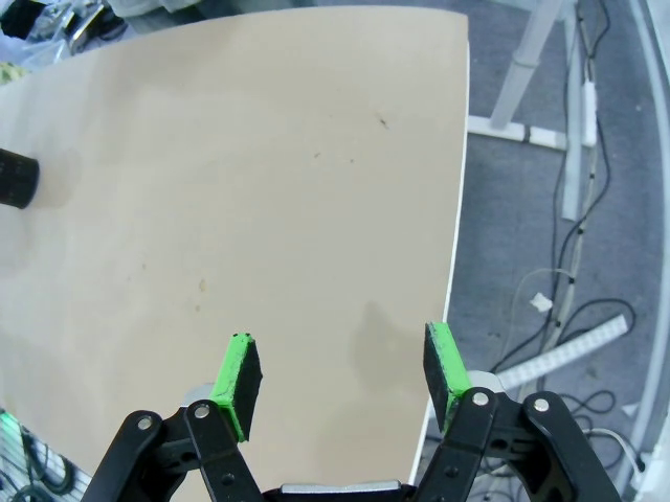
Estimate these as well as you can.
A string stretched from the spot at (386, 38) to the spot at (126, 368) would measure 44.5 cm.
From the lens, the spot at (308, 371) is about 32.2 cm away.
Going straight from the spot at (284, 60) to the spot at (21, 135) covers 48.9 cm.
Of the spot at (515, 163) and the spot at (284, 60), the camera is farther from the spot at (515, 163).
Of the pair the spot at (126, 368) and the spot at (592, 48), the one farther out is the spot at (592, 48).
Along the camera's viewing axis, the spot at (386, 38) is 33.1 cm out.
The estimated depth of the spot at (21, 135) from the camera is 45.6 cm.
